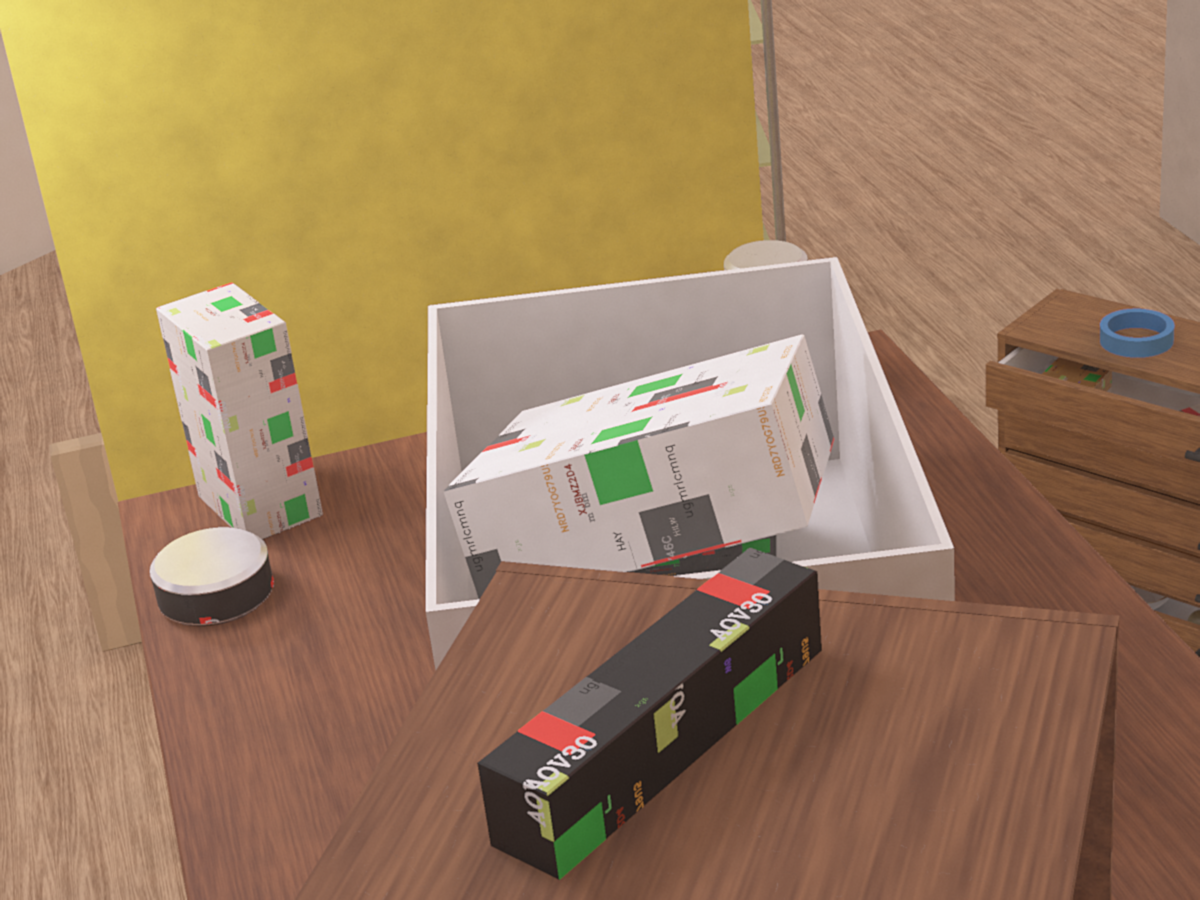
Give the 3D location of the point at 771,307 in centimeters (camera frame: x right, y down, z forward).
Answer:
(12.6, -10.5, 154.3)

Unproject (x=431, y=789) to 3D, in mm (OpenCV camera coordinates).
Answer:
(-73, 146, 905)

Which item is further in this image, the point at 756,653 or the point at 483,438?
the point at 483,438

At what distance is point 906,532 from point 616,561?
195mm

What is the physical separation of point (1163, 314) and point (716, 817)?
2.074m

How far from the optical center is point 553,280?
2.064 meters

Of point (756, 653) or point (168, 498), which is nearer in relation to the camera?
point (756, 653)

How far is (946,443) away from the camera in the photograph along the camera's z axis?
5.317 feet

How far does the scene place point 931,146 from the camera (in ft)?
14.822

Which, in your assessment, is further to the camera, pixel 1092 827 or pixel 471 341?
pixel 471 341

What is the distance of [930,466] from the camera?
1.593 m

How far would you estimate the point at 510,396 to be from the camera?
1.565m

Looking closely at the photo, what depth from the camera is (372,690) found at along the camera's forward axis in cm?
141.3

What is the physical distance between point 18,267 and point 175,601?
3130mm

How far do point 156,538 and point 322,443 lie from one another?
47.1cm

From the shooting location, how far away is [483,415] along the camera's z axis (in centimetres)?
157.1

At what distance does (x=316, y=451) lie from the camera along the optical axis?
2077 millimetres

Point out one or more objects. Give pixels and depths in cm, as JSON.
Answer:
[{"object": "can", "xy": [212, 576], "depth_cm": 149.3}]
